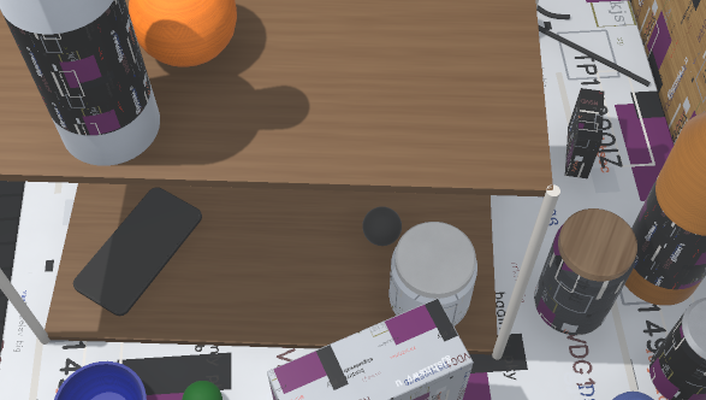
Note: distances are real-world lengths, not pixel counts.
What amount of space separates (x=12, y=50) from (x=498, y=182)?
0.407m

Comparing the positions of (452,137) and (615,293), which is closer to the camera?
(452,137)

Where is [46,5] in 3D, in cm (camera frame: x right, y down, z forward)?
(-18.2, -11.5, 54.9)

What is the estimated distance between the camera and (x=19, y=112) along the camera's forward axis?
2.379 feet

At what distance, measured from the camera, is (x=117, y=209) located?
41.30 inches

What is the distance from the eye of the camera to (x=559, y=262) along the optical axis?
887mm

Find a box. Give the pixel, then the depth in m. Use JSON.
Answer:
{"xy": [585, 133], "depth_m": 1.016}

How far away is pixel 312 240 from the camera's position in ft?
3.373

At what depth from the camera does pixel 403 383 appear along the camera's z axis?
0.749m

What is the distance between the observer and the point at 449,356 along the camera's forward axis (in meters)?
0.760

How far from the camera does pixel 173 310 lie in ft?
3.236

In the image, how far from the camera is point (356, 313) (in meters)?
0.983

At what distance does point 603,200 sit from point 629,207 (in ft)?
0.099

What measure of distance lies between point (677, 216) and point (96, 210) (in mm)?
618

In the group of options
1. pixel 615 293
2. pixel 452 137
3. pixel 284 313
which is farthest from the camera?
pixel 284 313

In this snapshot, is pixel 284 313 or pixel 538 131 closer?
pixel 538 131

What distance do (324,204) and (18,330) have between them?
0.352 meters

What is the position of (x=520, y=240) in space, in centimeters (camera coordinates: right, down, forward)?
(18.6, 4.5, 103.8)
